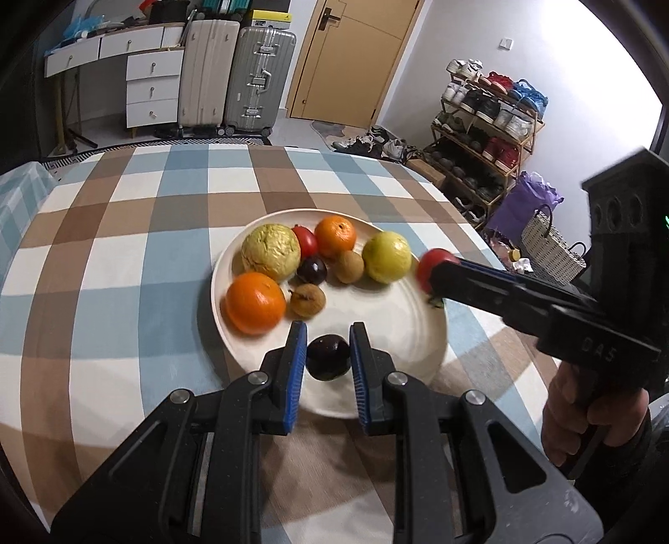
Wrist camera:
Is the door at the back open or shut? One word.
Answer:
Shut
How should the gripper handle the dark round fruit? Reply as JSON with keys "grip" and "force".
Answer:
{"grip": "close both jaws evenly around its sides", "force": "gentle, to avoid bruising"}
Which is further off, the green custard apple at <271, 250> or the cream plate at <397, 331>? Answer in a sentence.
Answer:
The cream plate is the farther one.
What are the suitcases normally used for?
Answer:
They are used for carrying clothes and belongings when travelling.
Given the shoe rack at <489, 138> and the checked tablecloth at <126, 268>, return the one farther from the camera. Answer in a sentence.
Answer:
The shoe rack is further away.
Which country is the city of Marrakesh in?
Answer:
Morocco
